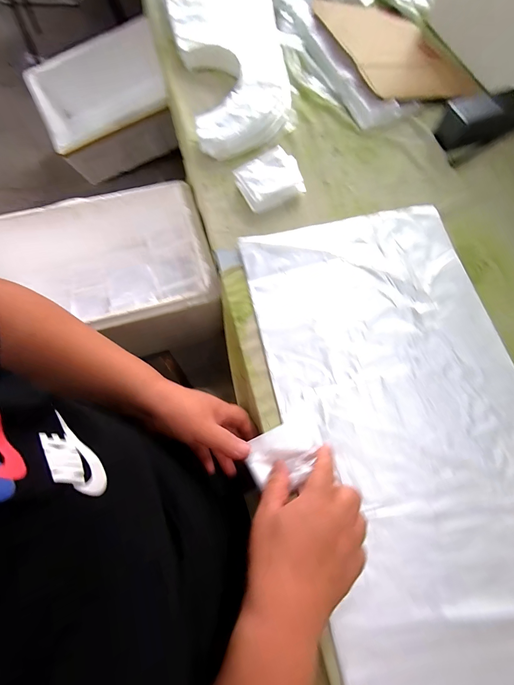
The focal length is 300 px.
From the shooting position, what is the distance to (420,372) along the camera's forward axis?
376 mm

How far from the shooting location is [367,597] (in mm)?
298

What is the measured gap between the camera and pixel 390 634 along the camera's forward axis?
0.945 ft

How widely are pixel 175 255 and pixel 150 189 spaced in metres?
0.127

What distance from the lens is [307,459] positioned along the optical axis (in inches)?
13.40

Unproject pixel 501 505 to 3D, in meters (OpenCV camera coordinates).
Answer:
(0.270, 0.180, 0.328)

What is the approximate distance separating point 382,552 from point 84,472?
1.010 ft

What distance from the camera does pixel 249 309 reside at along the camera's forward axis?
0.410 metres

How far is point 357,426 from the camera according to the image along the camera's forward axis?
1.169 feet

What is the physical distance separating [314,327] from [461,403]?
20.2cm

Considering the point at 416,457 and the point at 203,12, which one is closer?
the point at 416,457

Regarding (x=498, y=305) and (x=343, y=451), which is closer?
(x=343, y=451)

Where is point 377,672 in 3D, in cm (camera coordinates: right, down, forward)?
(11.3, 31.0, 28.0)

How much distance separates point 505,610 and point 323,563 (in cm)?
21.3

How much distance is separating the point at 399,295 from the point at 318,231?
0.150 m

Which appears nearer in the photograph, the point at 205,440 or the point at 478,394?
the point at 205,440

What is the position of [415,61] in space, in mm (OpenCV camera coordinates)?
(314, -557, 588)

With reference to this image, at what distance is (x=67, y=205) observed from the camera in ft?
1.746

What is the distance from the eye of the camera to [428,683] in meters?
0.280

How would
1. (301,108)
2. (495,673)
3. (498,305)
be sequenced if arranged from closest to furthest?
(495,673)
(498,305)
(301,108)

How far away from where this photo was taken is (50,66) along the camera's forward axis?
1.142 meters

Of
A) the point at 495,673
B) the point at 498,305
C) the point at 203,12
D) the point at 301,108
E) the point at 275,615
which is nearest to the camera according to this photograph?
the point at 275,615

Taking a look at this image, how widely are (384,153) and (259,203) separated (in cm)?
24.1
